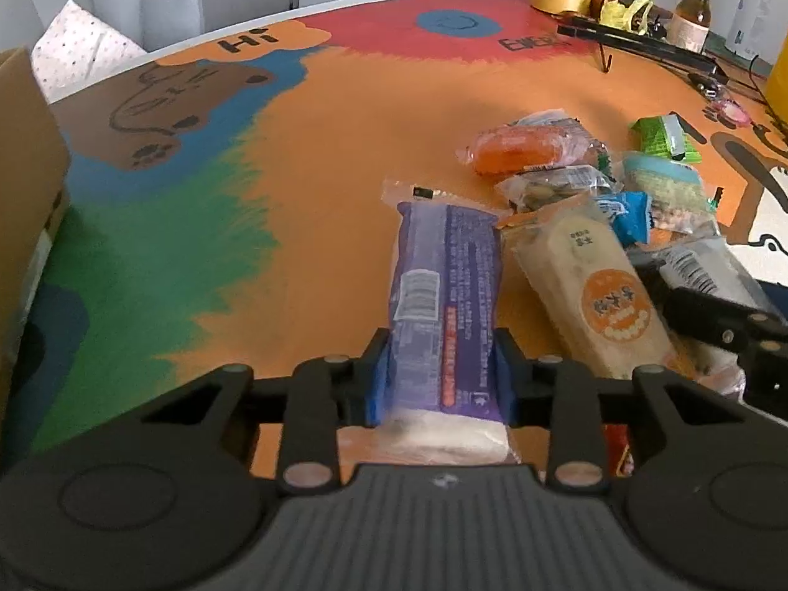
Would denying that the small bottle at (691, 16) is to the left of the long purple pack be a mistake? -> No
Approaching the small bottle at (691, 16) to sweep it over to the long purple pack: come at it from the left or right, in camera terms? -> Right
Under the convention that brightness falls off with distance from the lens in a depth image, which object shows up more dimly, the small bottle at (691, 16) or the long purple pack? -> The small bottle
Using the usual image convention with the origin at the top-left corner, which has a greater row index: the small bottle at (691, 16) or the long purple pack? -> The long purple pack
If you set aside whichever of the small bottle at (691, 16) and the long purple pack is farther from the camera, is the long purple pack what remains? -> Yes
